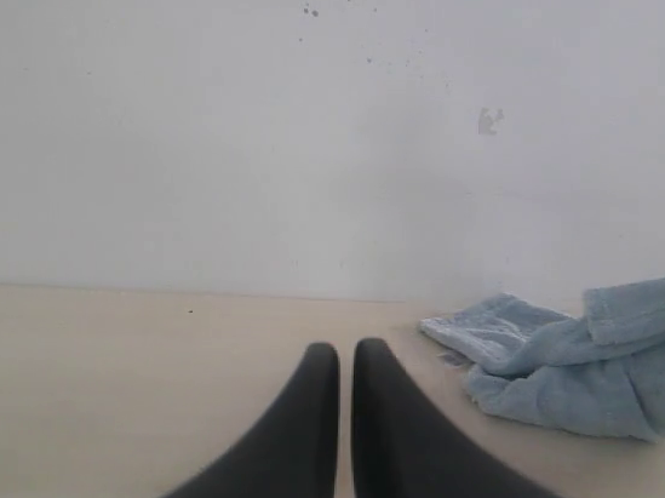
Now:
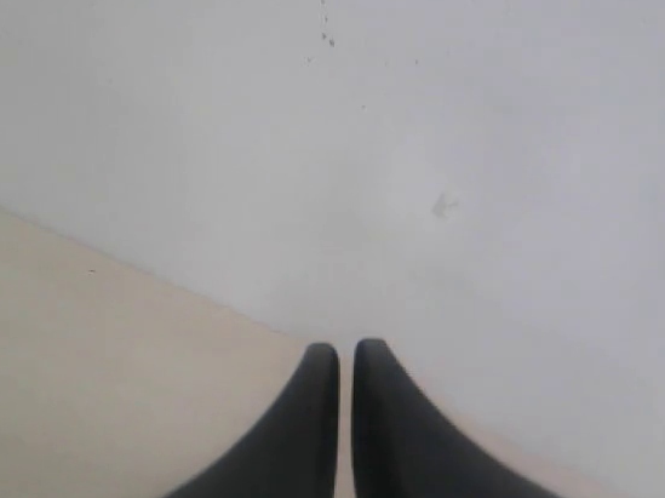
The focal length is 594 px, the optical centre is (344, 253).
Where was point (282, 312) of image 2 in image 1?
[370, 281]
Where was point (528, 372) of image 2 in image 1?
[640, 252]
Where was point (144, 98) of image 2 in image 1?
[169, 133]
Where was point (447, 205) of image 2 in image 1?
[492, 117]
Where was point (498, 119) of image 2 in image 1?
[511, 9]
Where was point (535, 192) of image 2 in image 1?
[579, 67]
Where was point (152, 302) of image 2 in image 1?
[248, 315]
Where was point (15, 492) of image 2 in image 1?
out of view
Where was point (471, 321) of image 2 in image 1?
[561, 223]
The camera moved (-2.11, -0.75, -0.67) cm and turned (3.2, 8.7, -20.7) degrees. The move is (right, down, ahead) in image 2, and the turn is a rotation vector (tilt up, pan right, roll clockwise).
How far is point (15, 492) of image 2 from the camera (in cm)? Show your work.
In image 1: out of view, so can't triangulate
Depth by eye ≈ 34.5 cm
